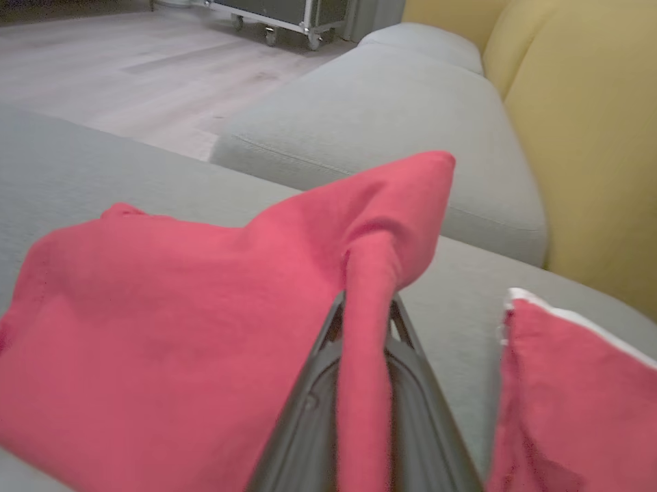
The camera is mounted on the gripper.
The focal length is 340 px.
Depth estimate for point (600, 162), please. 0.5 meters
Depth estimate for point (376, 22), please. 3.1 meters
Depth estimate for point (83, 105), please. 1.3 meters
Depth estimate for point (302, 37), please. 2.6 meters
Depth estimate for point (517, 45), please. 1.3 meters
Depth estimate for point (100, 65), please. 1.6 meters
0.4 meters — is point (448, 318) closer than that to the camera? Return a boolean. true
